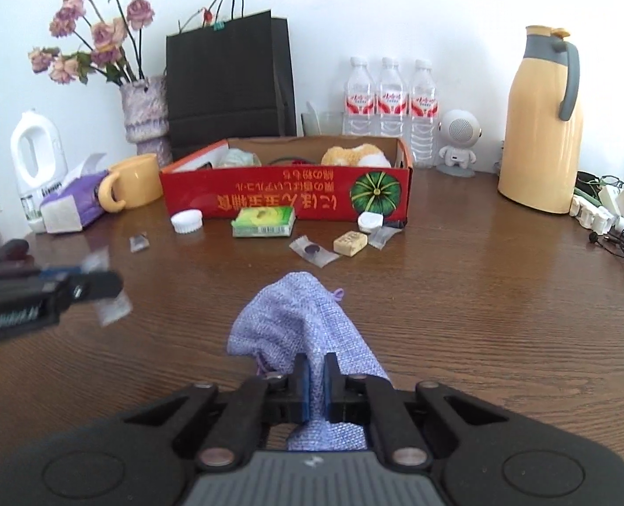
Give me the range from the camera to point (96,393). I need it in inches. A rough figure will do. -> 7 inches
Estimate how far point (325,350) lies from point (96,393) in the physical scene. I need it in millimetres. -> 173 millimetres
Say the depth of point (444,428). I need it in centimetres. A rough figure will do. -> 6 centimetres
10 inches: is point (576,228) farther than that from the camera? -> Yes
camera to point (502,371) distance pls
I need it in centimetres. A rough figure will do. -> 19 centimetres
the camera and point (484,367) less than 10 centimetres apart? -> No
